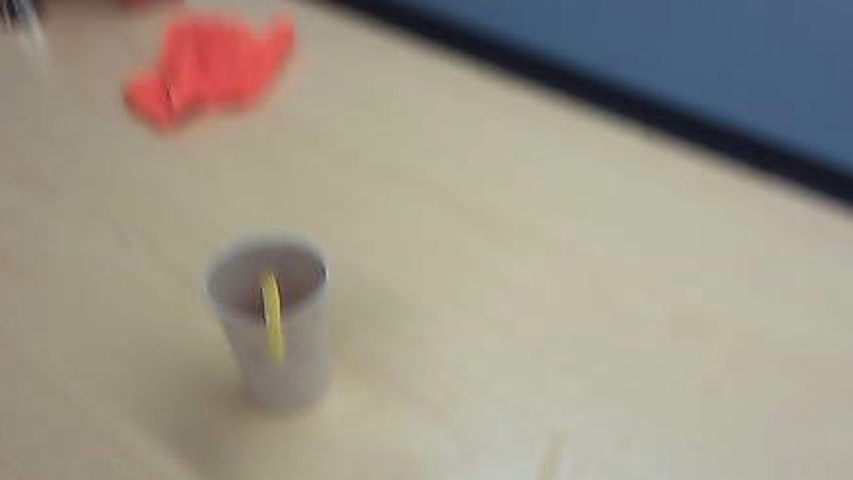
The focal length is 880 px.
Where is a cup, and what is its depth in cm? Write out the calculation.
Pixel: (286, 381)
Opposite edges: (265, 237), (269, 406)
Apparent size = sqrt((269 - 265)^2 + (406 - 237)^2) = 169 px
Real size ≈ 10.7 cm
Depth = focal length * real size / apparent size = 880 * 10.7 / 169 = 55.7 cm
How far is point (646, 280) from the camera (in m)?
0.656
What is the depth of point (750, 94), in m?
1.794
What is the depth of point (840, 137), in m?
1.704
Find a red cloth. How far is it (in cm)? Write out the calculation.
Pixel: (216, 65)
Opposite edges: (124, 89), (294, 38)
Apparent size = sqrt((294 - 124)^2 + (89 - 38)^2) = 177 px
Real size ≈ 17.3 cm
Depth = focal length * real size / apparent size = 880 * 17.3 / 177 = 86.0 cm
